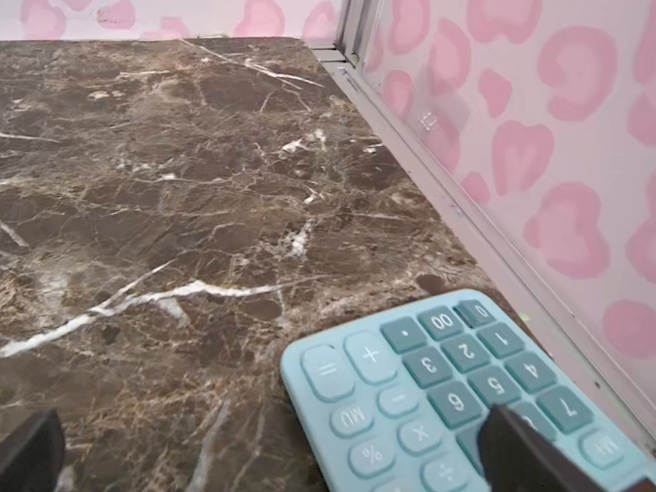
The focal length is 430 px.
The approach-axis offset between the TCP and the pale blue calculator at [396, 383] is 68 millimeters.
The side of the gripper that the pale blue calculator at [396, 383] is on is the right.
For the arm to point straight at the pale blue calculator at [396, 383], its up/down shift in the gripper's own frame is 63 millimeters down.
